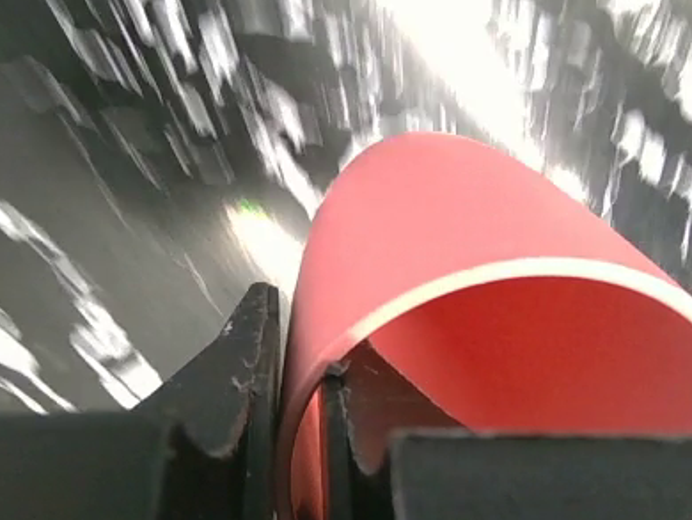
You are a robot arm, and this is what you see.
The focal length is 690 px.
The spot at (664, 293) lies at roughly 10.0 centimetres from the camera.
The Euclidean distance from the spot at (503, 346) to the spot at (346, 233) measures 5.9 centimetres.
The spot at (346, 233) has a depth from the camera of 13.8 centimetres.
